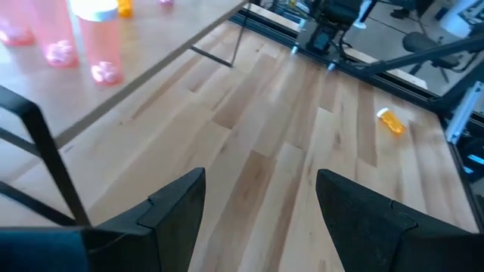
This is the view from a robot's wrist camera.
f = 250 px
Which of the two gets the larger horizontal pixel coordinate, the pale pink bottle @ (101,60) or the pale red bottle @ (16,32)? The pale pink bottle.
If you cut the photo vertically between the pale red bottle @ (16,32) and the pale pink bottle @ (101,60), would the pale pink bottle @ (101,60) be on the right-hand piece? Yes.
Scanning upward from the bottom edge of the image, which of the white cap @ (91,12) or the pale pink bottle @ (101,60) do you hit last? The white cap.
